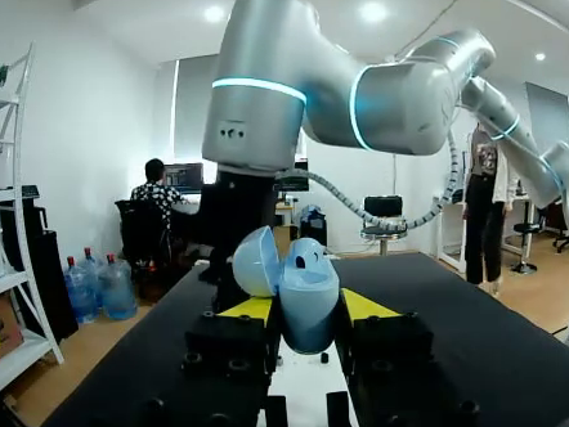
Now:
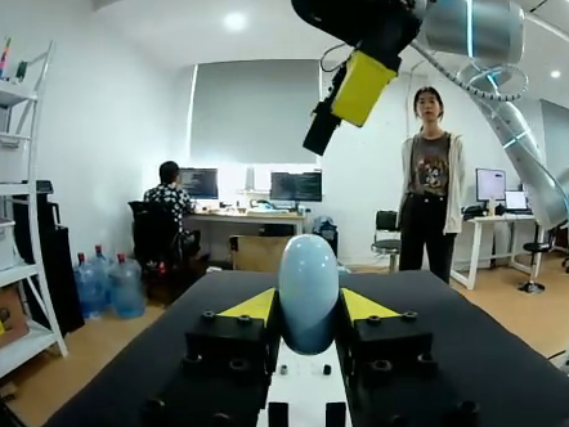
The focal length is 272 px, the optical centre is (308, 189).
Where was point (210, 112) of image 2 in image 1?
[193, 107]
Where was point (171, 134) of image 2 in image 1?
[155, 130]
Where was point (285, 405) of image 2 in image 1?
[282, 399]
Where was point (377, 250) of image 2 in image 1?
[367, 236]
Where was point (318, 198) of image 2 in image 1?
[305, 187]
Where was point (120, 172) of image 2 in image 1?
[105, 173]
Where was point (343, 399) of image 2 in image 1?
[344, 388]
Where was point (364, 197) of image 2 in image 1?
[351, 183]
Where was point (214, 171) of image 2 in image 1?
[199, 166]
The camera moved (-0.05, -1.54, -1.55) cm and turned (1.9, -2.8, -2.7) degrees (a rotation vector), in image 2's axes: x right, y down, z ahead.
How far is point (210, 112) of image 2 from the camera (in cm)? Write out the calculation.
Same point in image 1: (193, 107)
Lens distortion: too large to triangulate
Depth by eye ≈ 297.0 cm
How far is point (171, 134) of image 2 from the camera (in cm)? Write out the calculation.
Same point in image 1: (155, 130)
Lens distortion: too large to triangulate
Depth by eye ≈ 296.4 cm
